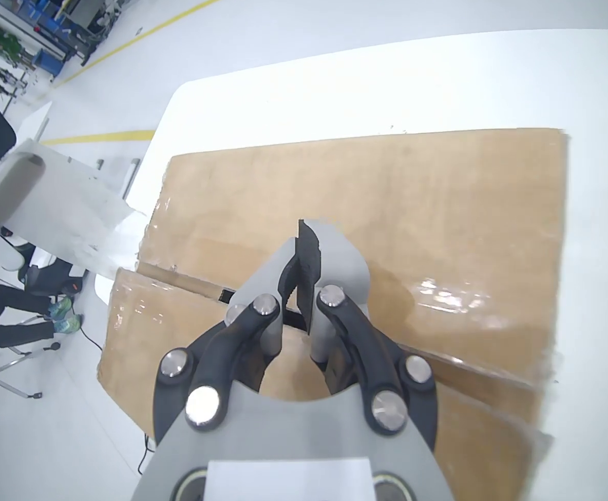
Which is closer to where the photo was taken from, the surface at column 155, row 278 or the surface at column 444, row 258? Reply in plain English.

The surface at column 444, row 258 is in front.

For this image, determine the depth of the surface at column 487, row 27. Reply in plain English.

Maybe 0.861 m.

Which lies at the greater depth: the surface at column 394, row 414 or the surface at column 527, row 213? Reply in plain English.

I'd go with the surface at column 527, row 213.

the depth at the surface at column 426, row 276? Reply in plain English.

That's 0.122 m.

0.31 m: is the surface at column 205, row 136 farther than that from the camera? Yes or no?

Yes.

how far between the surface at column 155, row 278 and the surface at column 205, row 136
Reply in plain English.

approx 0.403 m

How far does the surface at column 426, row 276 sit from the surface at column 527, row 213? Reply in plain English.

About 0.053 m, straight-line.

